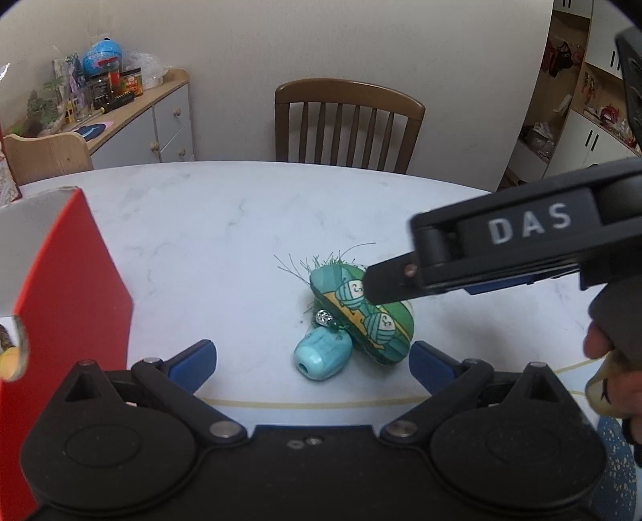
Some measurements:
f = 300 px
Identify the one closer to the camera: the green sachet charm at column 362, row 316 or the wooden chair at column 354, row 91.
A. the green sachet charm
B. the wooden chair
A
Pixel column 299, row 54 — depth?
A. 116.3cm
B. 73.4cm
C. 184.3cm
B
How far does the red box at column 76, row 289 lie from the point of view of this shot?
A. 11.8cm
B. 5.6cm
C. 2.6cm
A
